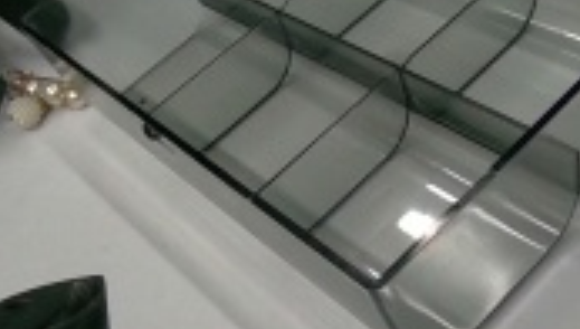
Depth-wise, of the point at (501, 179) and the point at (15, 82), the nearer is the point at (501, 179).
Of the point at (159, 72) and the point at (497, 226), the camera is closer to the point at (497, 226).
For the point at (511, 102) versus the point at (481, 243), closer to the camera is the point at (481, 243).
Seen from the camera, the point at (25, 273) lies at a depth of 24.7 centimeters.
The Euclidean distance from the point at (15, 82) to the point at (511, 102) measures 20.6 centimeters.
